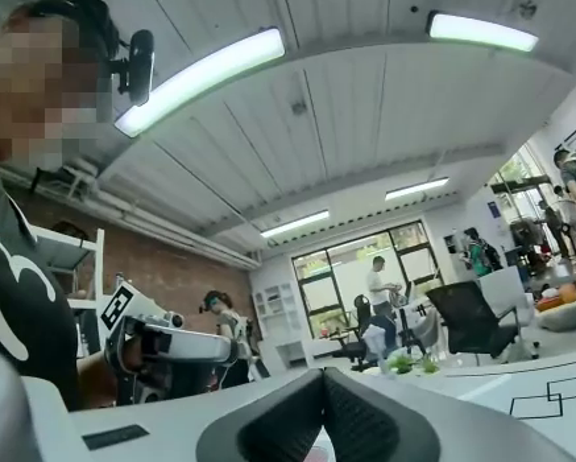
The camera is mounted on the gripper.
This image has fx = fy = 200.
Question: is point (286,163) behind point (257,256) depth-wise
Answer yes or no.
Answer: No.

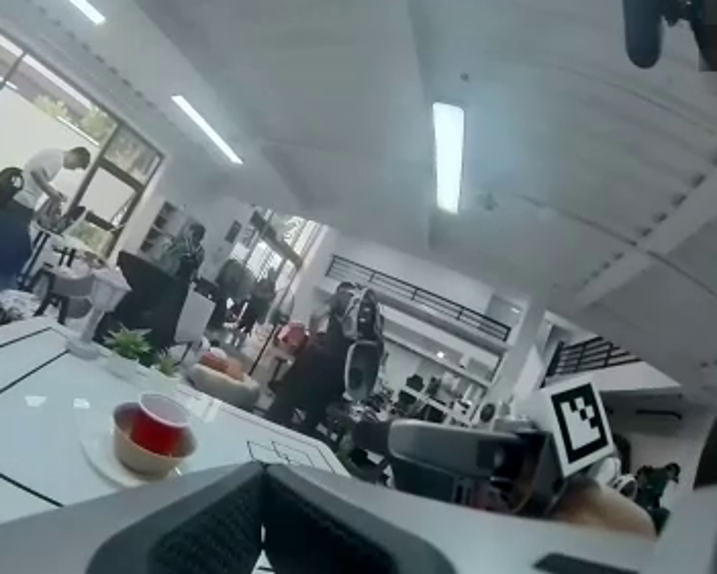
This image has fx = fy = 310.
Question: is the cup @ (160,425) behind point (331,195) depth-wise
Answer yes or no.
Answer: No.

